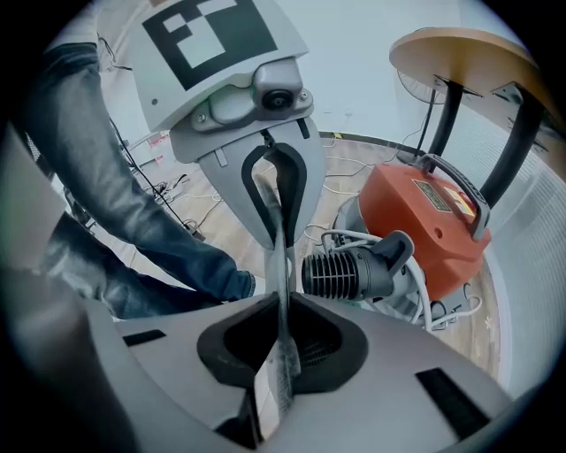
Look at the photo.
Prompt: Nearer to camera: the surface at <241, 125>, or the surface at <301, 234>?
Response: the surface at <241, 125>

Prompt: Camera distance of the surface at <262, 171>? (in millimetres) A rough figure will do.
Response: roughly 1051mm

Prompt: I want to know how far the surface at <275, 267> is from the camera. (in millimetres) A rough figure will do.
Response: roughly 113mm

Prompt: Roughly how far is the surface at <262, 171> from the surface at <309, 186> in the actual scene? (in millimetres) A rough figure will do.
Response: roughly 1045mm

